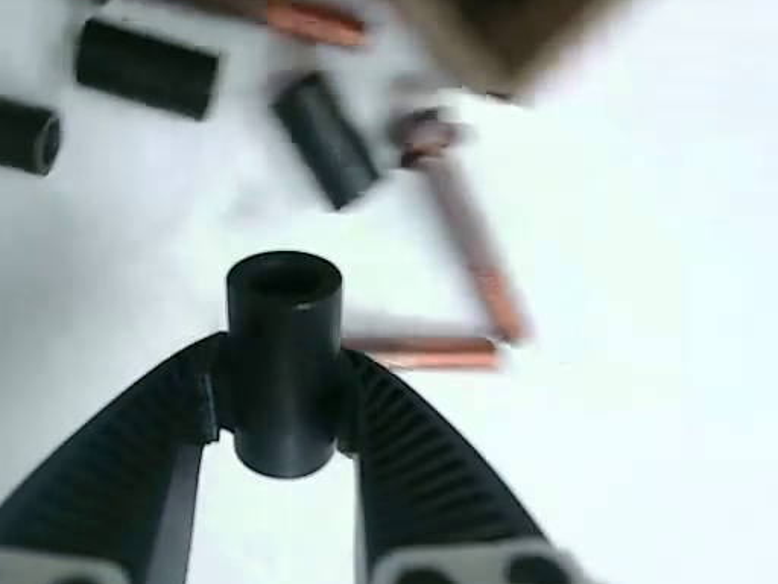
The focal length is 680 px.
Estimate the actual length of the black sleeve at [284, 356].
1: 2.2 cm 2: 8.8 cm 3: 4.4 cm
3
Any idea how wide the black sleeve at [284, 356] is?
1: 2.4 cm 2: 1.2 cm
1
